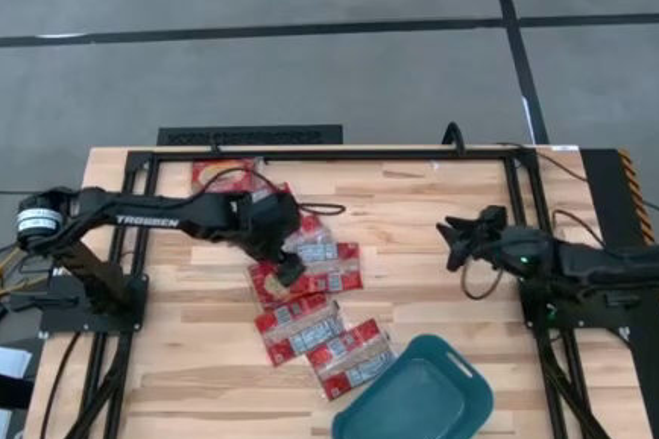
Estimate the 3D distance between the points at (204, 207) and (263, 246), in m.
0.15
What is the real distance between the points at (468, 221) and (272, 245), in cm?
39.5
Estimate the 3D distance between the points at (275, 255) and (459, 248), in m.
0.34
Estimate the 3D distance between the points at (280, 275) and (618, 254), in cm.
57.8
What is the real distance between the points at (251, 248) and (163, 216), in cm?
18.8
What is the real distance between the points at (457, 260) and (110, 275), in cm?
64.2
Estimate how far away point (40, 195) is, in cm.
69.6
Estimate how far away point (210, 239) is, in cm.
78.2
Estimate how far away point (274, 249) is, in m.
0.90
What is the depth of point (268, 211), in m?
0.80
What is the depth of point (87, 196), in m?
0.68
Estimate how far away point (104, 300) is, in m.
0.90
